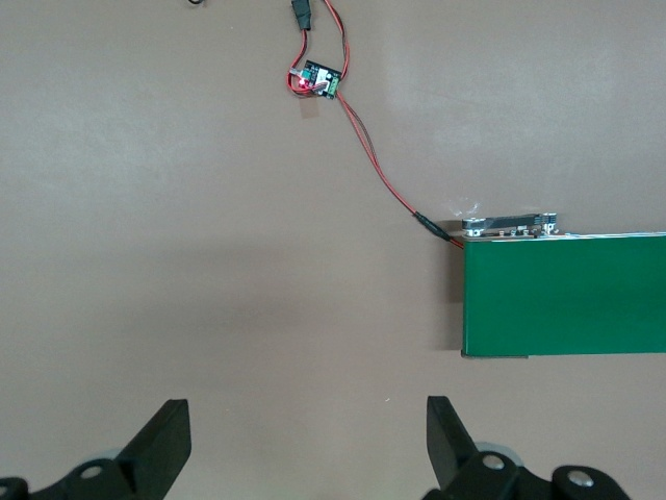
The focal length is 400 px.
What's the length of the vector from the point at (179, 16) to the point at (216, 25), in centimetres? approx. 5.1 centimeters
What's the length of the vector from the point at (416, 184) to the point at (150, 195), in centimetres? approx. 37.6 centimeters
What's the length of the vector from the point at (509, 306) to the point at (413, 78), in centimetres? approx. 31.4 centimeters
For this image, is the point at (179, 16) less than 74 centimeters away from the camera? yes
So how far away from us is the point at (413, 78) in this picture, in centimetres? approx. 51.9 centimeters
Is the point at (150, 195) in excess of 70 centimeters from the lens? no
